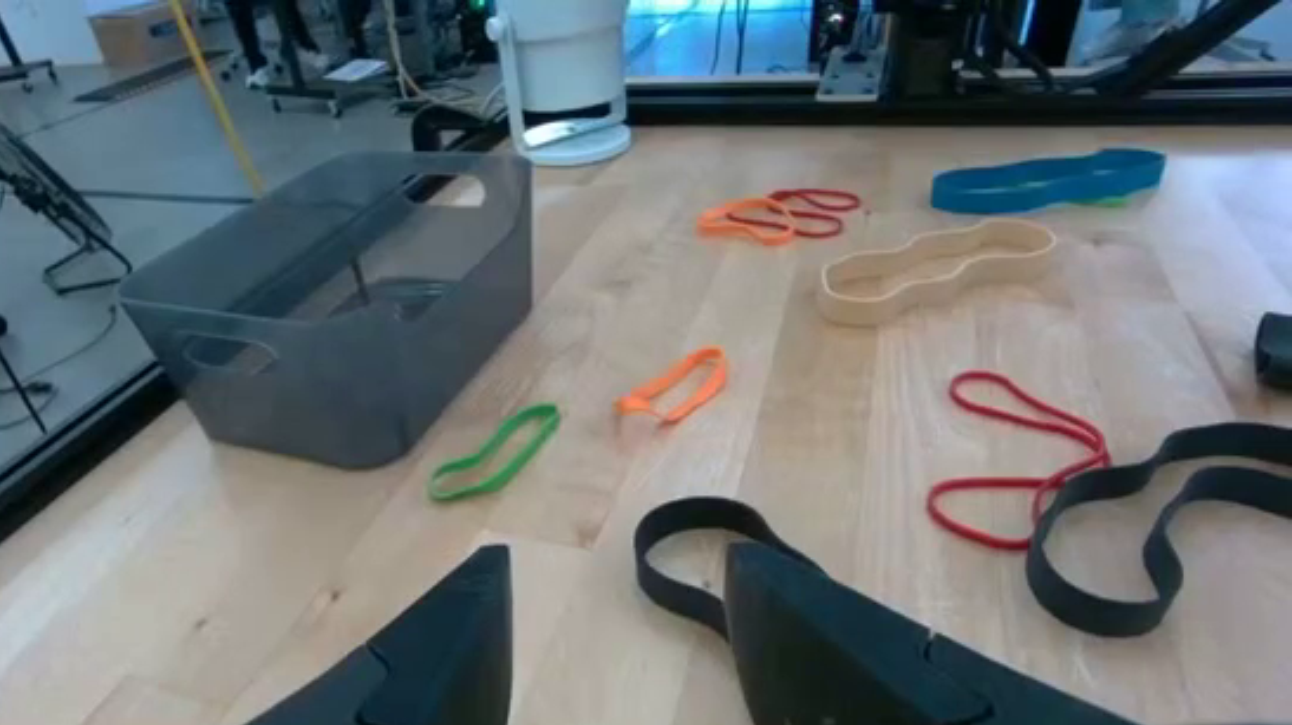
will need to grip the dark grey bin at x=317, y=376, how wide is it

About 19.7 cm.

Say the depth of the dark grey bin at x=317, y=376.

About 31.7 cm.

